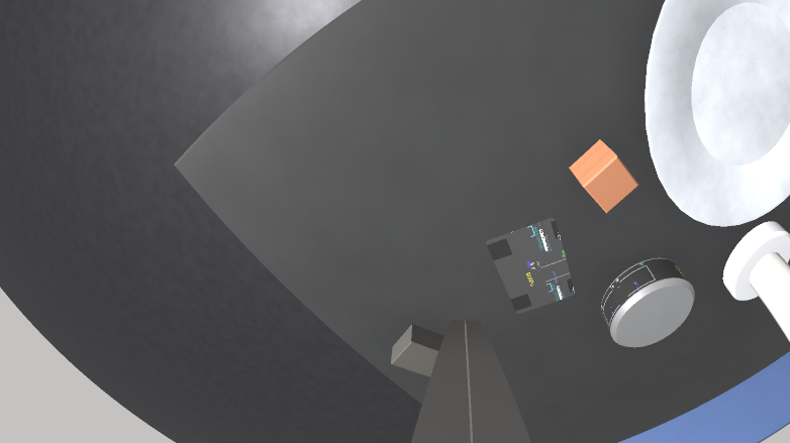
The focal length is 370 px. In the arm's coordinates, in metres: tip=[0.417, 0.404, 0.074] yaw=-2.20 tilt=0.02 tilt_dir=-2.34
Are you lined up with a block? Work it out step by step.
Block: pixel (603, 176)
Spot straight below the gripper: (451, 169)
Offset right in the picture ≈ 0.092 m
Offset up in the picture ≈ 0.013 m
Picture right, in the arm's axes = (cos(yaw), sin(yaw)) = (cos(-2.20), sin(-2.20)) = (-0.589, -0.808)
Picture up, in the arm's axes = (-sin(yaw), cos(yaw)) = (0.808, -0.589)
Move = offset right × picture right + offset up × picture up = 0.092 × (-0.589, -0.808) + 0.013 × (0.808, -0.589) = (-0.044, -0.082) m
Goal = tip + move = (0.417, 0.404) + (-0.044, -0.082) = (0.373, 0.322) m
Length of the move = √((-0.044)² + (-0.082)²) = 0.093 m
Lined up (within 0.02 m)? 0.093 ≥ 0.02, so no
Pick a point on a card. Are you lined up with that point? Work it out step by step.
Card: pixel (532, 265)
Spot straight below the gripper: (451, 169)
Offset right in the picture ≈ 0.068 m
Offset up in the picture ≈ -0.079 m
Picture right, in the arm's axes = (cos(yaw), sin(yaw)) = (cos(-2.20), sin(-2.20)) = (-0.589, -0.808)
Picture up, in the arm's axes = (-sin(yaw), cos(yaw)) = (0.808, -0.589)
Move = offset right × picture right + offset up × picture up = 0.068 × (-0.589, -0.808) + (-0.079) × (0.808, -0.589) = (-0.104, -0.008) m
Goal = tip + move = (0.417, 0.404) + (-0.104, -0.008) = (0.313, 0.396) m
Length of the move = √((-0.104)² + (-0.008)²) = 0.104 m
Lined up (within 0.02 m)? 0.104 ≥ 0.02, so no
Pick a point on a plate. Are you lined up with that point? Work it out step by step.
Plate: pixel (739, 94)
Spot straight below the gripper: (451, 169)
Offset right in the picture ≈ 0.213 m
Offset up in the picture ≈ 0.077 m
Picture right, in the arm's axes = (cos(yaw), sin(yaw)) = (cos(-2.20), sin(-2.20)) = (-0.589, -0.808)
Picture up, in the arm's axes = (-sin(yaw), cos(yaw)) = (0.808, -0.589)
Move = offset right × picture right + offset up × picture up = 0.213 × (-0.589, -0.808) + 0.077 × (0.808, -0.589) = (-0.063, -0.217) m
Goal = tip + move = (0.417, 0.404) + (-0.063, -0.217) = (0.354, 0.187) m
Length of the move = √((-0.063)² + (-0.217)²) = 0.226 m
Lined up (within 0.02 m)? 0.226 ≥ 0.02, so no
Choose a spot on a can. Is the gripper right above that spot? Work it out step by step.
Can: pixel (647, 303)
Spot straight below the gripper: (451, 169)
Offset right in the picture ≈ 0.163 m
Offset up in the picture ≈ -0.093 m
Picture right, in the arm's axes = (cos(yaw), sin(yaw)) = (cos(-2.20), sin(-2.20)) = (-0.589, -0.808)
Picture up, in the arm's axes = (-sin(yaw), cos(yaw)) = (0.808, -0.589)
Move = offset right × picture right + offset up × picture up = 0.163 × (-0.589, -0.808) + (-0.093) × (0.808, -0.589) = (-0.171, -0.077) m
Goal = tip + move = (0.417, 0.404) + (-0.171, -0.077) = (0.246, 0.327) m
Length of the move = √((-0.171)² + (-0.077)²) = 0.188 m
Lined up (within 0.02 m)? 0.188 ≥ 0.02, so no
